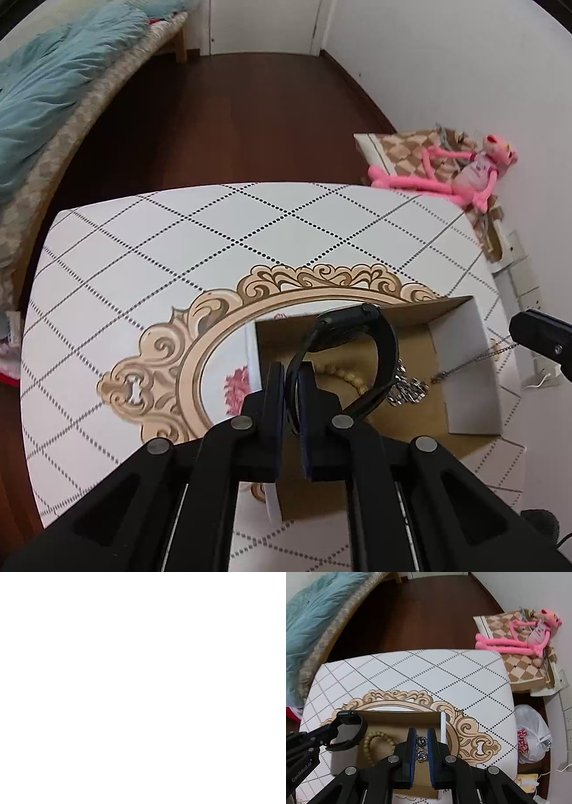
Which is the closer of the two, the pink plush toy seen at (524, 640) or the watch seen at (349, 730)? -> watch
Which sits closer to the camera, pixel (457, 675) or the plastic bag seen at (532, 734), in this frame? -> pixel (457, 675)
Tell me how far it is between the pink plush toy seen at (524, 640) and the watch seen at (349, 730). I need it in inches. Number only. -> 31.6
depth from camera for pixel (482, 779)
I need it in inches. Number only. -> 2.4
Is pixel (333, 624) farther from the camera than pixel (411, 665), or is it the other way around? -> pixel (333, 624)
Estimate depth: pixel (538, 710). I need it in inches. Number only. -> 22.5
Would you say pixel (379, 686) lies more than 7 inches from where the camera is? -> Yes
Distance from camera to pixel (412, 682): does it exceed 30 inches? -> No
